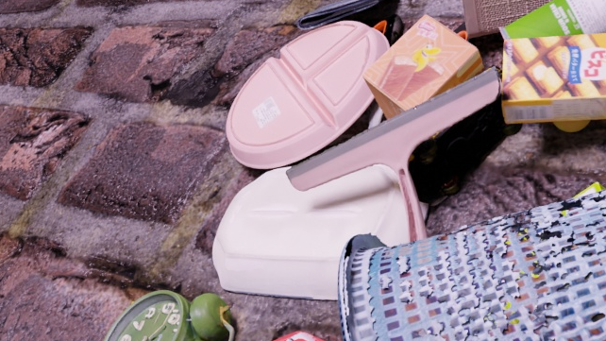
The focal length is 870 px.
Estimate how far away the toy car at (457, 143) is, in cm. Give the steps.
Edge pixels: (416, 191), (520, 125)
True size ≈ 12.0 cm
Apparent size = √((520 - 416)² + (191 - 125)²) = 123 px
Distance from the camera = focal length × true size / apparent size = 870 × 12.0 / 123 = 84.9 cm
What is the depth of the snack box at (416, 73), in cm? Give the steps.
Edge pixels: (374, 98), (474, 45)
True size ≈ 11.5 cm
Apparent size = √((474 - 374)² + (98 - 45)²) = 113 px
Distance from the camera = focal length × true size / apparent size = 870 × 11.5 / 113 = 88.5 cm
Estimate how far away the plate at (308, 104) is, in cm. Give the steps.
Edge pixels: (234, 158), (378, 30)
True size ≈ 22.9 cm
Apparent size = √((378 - 234)² + (158 - 30)²) = 193 px
Distance from the camera = focal length × true size / apparent size = 870 × 22.9 / 193 = 103.2 cm
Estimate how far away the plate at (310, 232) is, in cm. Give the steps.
Edge pixels: (213, 239), (409, 239)
True size ≈ 20.2 cm
Apparent size = 409 - 213 = 196 px
Distance from the camera = focal length × true size / apparent size = 870 × 20.2 / 196 = 89.7 cm
